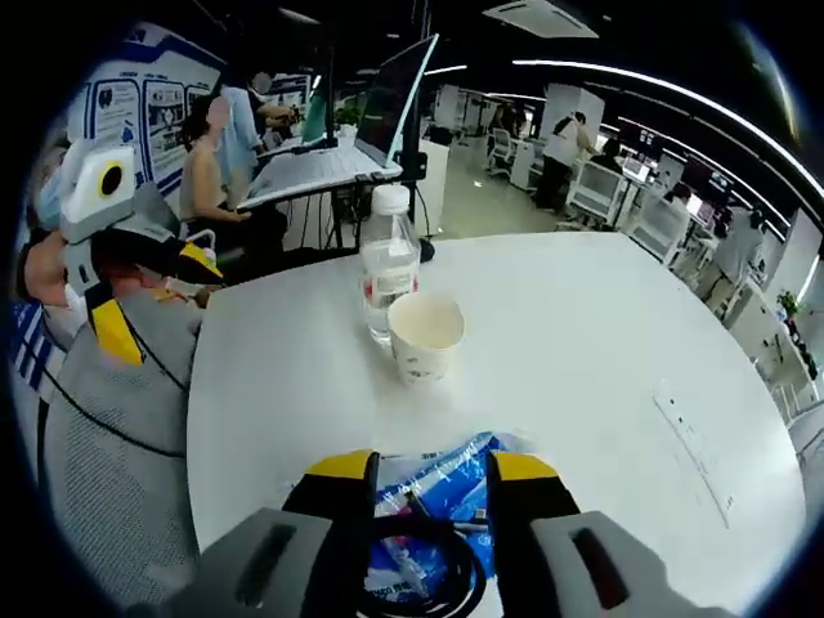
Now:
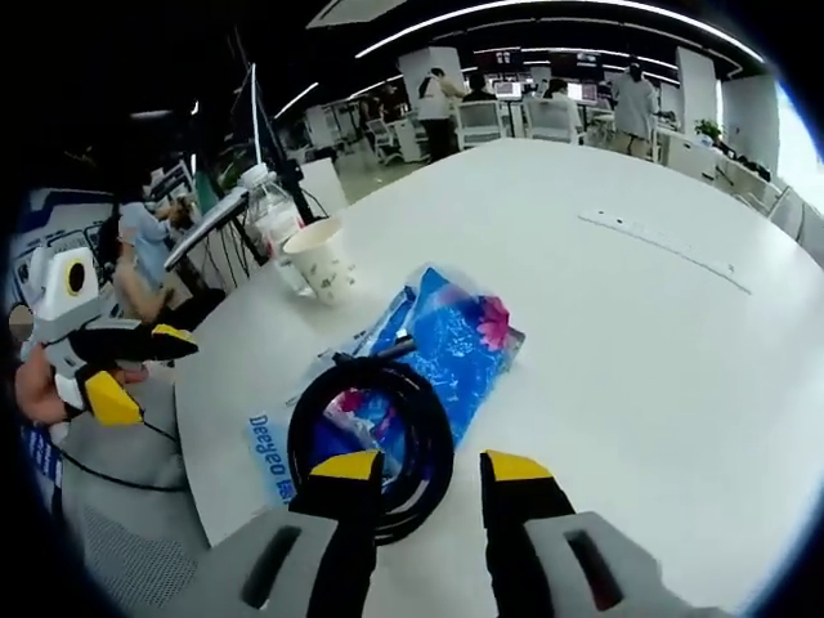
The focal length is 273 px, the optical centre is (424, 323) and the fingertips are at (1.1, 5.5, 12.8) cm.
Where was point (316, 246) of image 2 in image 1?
[428, 350]
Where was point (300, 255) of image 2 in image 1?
[407, 345]
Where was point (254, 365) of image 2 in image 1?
[297, 399]
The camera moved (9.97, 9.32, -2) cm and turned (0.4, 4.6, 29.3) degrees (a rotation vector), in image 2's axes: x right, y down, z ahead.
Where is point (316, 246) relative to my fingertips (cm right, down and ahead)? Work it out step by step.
Match in image 1: (428, 350)
Lens distortion: too large to triangulate
Depth ≈ 23.5 cm
Right of the camera ≈ -10.2 cm
Down from the camera ≈ -7.3 cm
Offset = (right, down, depth) − fingertips = (-10.2, -7.3, 23.5) − (1.1, 5.5, 12.8) = (-11.3, -12.8, 10.7) cm
Between the fingers? no
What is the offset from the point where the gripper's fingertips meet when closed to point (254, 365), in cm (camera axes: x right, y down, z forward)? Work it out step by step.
Match in image 1: (297, 399)
Lens distortion: too large to triangulate
Depth ≈ 26.5 cm
Right of the camera ≈ -19.5 cm
Down from the camera ≈ 4.7 cm
Offset = (right, down, depth) − fingertips = (-19.5, 4.7, 26.5) − (1.1, 5.5, 12.8) = (-20.6, -0.8, 13.7) cm
Between the fingers? no
